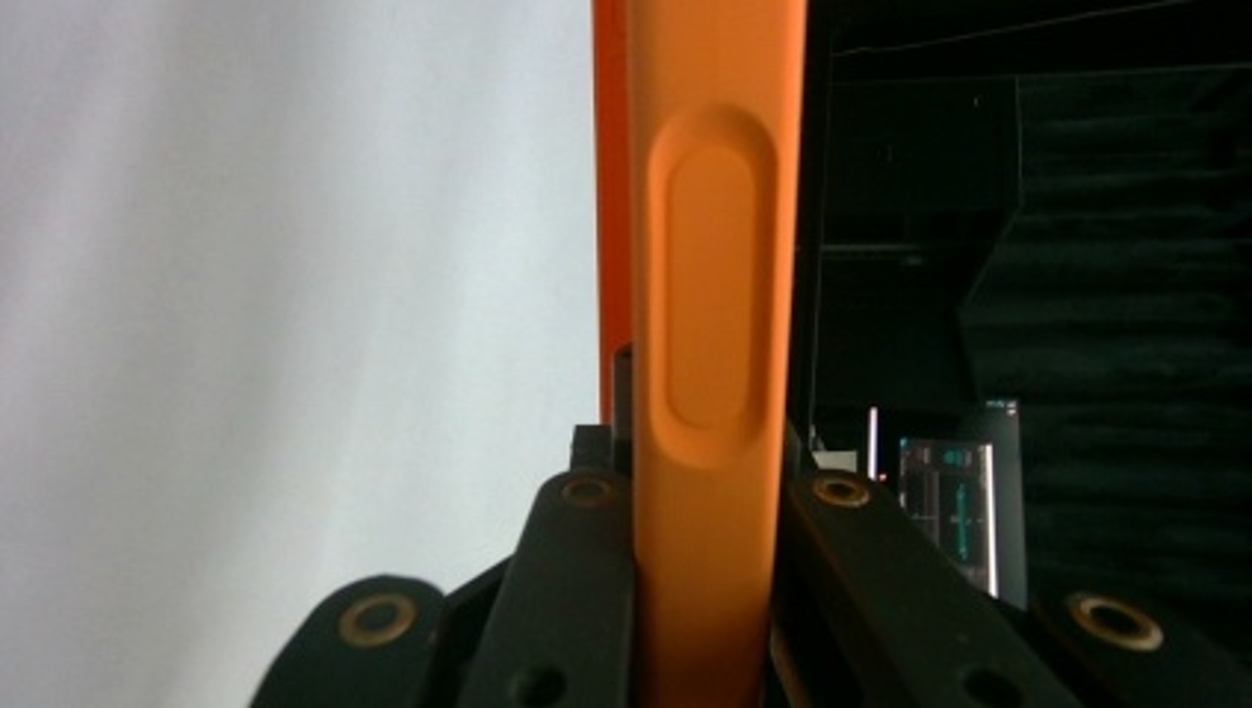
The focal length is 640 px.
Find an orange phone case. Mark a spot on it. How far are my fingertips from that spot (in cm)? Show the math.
Where the fingertips would meet: at (675, 390), depth ~ 11.2 cm
Orange phone case: at (716, 57), depth ~ 4.9 cm
Forward = object depth - fingertip depth = 4.9 - 11.2 = -6.3 cm
Right of the fingertips ~ -0.2 cm
Down from the fingertips ~ -2.9 cm
Distance = sqrt(forward**2 + right**2 + down**2) = sqrt((-6.3)**2 + (-0.2)**2 + (-2.9)**2) = 6.9 cm
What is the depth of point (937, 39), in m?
1.327
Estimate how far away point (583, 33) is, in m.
0.369
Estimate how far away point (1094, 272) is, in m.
1.965
